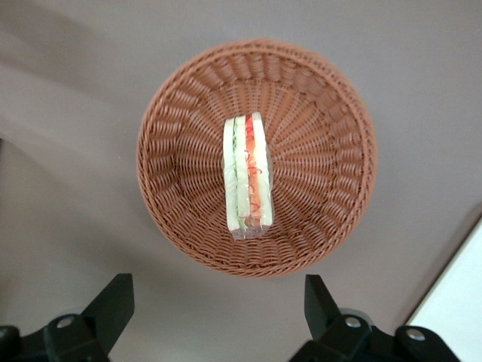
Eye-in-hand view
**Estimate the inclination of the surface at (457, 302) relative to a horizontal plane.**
approximately 0 degrees

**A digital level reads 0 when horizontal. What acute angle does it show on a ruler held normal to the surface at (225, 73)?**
approximately 30 degrees

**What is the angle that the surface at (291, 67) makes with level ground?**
approximately 62 degrees

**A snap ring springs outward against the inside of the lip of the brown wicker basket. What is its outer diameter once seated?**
approximately 0.27 metres

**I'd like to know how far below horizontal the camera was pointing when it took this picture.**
approximately 77 degrees

